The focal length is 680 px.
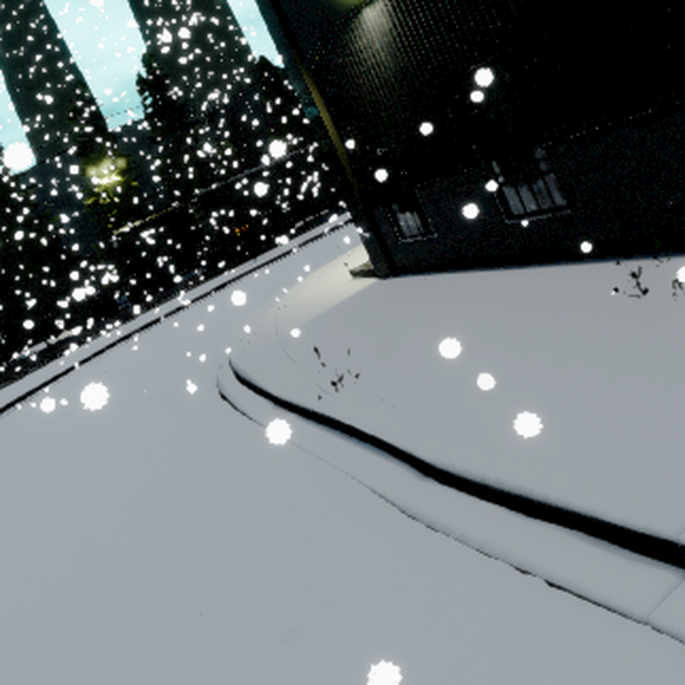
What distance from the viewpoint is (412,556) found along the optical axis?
5510 millimetres

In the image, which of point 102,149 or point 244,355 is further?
point 102,149

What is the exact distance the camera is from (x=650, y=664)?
3.84 meters

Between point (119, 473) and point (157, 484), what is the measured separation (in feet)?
4.95

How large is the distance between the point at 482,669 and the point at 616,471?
160 centimetres

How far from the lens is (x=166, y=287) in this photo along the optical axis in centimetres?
4342

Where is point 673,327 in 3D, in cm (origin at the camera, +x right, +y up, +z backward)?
(303, 20, -675)

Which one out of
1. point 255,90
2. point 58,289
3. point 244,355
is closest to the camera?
point 244,355

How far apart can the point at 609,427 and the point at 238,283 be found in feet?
92.6

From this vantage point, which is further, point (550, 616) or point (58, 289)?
point (58, 289)

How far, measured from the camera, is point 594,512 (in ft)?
15.2

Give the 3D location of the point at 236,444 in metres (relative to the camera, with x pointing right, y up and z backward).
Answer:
(-1.53, -1.35, -9.67)

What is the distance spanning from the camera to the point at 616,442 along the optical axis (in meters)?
5.30

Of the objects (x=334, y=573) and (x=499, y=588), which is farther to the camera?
(x=334, y=573)

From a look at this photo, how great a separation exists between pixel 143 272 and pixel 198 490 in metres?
35.9

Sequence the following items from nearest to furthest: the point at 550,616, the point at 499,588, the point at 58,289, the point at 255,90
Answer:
the point at 550,616 → the point at 499,588 → the point at 58,289 → the point at 255,90

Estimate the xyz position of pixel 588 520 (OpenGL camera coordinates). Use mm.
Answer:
(1504, -1065, -4684)

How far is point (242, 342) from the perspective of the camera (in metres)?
15.1

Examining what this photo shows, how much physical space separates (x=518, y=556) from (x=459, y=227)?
827 centimetres

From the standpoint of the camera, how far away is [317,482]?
742cm

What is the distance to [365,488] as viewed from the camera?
22.5 ft

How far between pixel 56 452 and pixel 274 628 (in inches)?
398

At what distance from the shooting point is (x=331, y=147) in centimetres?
1438
